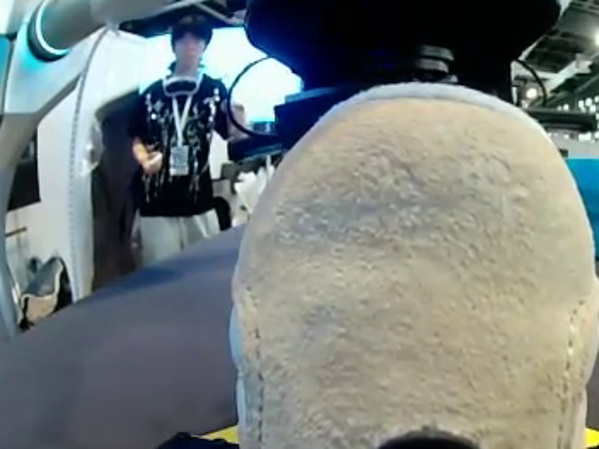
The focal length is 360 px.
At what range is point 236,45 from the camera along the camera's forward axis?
2.100m

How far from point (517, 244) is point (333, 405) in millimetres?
39

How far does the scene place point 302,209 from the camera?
0.062m

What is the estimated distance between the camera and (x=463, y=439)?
0.042 m

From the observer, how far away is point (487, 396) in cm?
4.4

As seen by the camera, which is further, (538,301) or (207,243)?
(207,243)

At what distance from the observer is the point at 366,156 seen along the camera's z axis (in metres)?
0.060

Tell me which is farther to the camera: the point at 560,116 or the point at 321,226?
the point at 560,116

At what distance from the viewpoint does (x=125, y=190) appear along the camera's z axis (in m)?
2.562

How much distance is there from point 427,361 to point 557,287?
1.02 inches

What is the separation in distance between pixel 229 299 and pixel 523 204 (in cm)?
30.4

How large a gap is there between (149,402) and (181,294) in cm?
18.8

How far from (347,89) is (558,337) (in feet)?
0.299

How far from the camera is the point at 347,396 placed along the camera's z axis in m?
0.050

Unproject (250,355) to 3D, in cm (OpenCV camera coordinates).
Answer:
(-1.0, 2.3, 6.1)

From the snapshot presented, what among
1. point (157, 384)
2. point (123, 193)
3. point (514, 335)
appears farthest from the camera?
point (123, 193)

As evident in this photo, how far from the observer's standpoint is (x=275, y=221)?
0.064 metres

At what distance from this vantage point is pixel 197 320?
0.933 feet

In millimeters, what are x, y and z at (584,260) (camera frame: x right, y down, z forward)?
(49, 5, 48)

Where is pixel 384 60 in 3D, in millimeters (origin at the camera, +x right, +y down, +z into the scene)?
(22, -50, 99)

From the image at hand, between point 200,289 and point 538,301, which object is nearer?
point 538,301

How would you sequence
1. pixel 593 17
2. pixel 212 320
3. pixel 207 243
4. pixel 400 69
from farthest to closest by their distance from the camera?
pixel 593 17 → pixel 207 243 → pixel 212 320 → pixel 400 69
